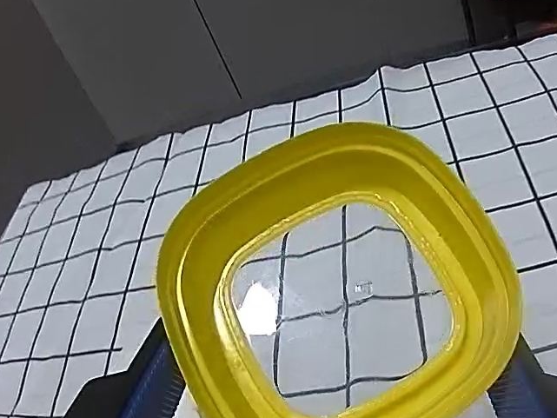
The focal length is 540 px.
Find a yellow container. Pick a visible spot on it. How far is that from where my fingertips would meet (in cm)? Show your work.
Where the fingertips would meet: at (338, 352), depth ≈ 12.9 cm
Yellow container: at (328, 167), depth ≈ 12.6 cm
Ahead = object depth - fingertip depth = 12.6 - 12.9 = -0.3 cm
Right of the fingertips ≈ -0.2 cm
Down from the fingertips ≈ -4.5 cm
Straight-line distance = √(ahead² + right² + down²) = √((-0.3)² + (-0.2)² + (-4.5)²) = 4.5 cm
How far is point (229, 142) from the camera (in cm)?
43.7
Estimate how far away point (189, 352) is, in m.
0.104
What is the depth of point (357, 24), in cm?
110.3
